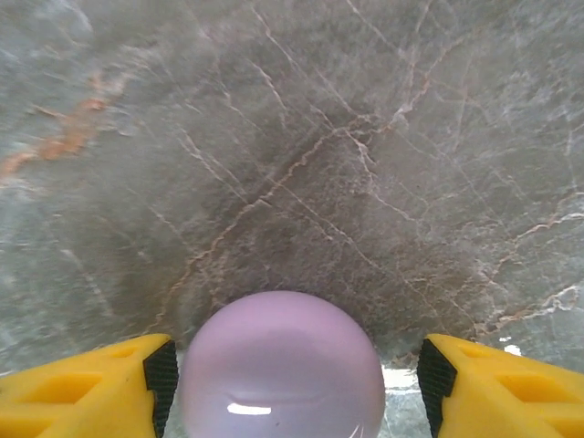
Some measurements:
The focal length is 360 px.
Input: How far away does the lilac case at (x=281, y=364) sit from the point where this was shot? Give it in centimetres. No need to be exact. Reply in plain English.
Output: The range from the camera to the lilac case at (x=281, y=364) is 8 cm.
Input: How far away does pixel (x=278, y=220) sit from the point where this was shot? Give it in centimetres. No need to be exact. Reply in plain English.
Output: The range from the camera to pixel (x=278, y=220) is 9 cm.
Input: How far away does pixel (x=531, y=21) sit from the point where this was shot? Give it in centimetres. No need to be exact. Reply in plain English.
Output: The range from the camera to pixel (x=531, y=21) is 8 cm.
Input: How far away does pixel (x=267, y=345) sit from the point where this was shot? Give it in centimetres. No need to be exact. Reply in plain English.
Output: The range from the camera to pixel (x=267, y=345) is 8 cm.
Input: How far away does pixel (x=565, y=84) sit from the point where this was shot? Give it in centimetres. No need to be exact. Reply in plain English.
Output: The range from the camera to pixel (x=565, y=84) is 8 cm.
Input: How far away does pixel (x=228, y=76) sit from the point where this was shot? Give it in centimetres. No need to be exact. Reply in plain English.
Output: The range from the camera to pixel (x=228, y=76) is 8 cm.
